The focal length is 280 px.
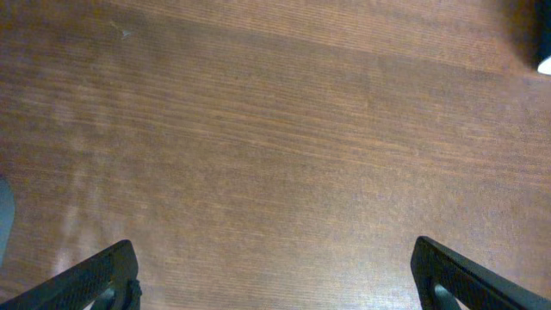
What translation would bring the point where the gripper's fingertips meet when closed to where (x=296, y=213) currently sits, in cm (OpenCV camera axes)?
(1.9, 1.7, 15.0)

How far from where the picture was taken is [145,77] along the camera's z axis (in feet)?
0.804

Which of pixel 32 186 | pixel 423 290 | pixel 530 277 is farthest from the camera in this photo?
pixel 530 277

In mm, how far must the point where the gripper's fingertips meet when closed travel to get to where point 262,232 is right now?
151

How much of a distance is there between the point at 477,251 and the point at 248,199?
215mm

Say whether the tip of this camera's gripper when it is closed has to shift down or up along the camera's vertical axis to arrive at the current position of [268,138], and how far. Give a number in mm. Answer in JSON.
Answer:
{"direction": "up", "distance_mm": 49}

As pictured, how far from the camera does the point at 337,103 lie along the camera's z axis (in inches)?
10.01

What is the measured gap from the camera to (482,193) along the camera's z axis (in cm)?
25.7

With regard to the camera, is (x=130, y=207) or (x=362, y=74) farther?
(x=362, y=74)

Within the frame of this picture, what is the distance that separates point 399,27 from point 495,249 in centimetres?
22.5

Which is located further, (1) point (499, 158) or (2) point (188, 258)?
(1) point (499, 158)

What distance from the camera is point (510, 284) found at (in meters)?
0.067

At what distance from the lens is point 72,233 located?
232mm

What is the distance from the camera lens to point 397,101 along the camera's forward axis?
258mm

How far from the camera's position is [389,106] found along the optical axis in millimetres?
257

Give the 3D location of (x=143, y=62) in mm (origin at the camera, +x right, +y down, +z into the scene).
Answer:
(-118, -83, 246)

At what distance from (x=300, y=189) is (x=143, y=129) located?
147 millimetres

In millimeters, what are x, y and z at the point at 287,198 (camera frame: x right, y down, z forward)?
(10, 37, 246)

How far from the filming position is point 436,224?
25.3 centimetres

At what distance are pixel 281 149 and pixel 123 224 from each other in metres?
0.149

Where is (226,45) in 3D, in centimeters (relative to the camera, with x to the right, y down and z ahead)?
(-4.5, -10.0, 25.2)

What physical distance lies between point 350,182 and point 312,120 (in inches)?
2.56

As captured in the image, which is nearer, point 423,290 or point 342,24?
point 423,290

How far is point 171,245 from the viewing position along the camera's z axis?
0.237 metres

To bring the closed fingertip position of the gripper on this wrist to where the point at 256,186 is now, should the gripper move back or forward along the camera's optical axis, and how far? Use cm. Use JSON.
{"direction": "forward", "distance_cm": 14.9}

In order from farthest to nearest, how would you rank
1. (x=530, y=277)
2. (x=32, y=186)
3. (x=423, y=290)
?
(x=530, y=277) > (x=32, y=186) > (x=423, y=290)

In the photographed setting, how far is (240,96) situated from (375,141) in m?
0.129
